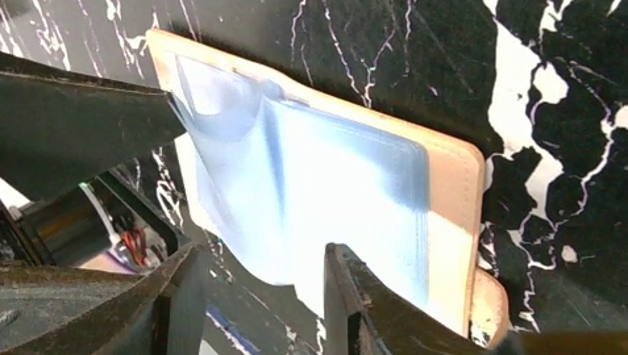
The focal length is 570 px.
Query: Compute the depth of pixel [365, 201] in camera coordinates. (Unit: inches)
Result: 7.2 in or so.
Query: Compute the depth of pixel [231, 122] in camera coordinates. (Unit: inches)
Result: 8.8 in or so.
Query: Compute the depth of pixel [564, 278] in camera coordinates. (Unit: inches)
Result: 5.6 in or so.
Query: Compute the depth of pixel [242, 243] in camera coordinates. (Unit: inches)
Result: 10.1 in or so.
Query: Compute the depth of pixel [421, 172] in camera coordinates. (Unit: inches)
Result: 6.2 in or so.
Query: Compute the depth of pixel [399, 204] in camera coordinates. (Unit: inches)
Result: 6.7 in or so.
